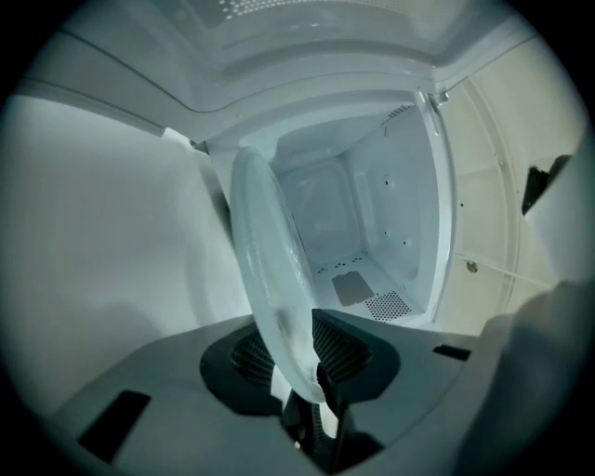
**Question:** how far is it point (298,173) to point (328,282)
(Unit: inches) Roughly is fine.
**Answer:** 11 in

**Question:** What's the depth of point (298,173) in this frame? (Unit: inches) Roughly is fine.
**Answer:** 12 in

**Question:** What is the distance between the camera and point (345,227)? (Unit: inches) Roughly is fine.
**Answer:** 14 in

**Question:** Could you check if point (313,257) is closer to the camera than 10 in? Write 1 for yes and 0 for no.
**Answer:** 0

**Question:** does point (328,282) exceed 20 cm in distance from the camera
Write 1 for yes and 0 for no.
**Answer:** 1

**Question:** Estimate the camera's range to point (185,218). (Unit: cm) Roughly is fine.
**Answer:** 9 cm

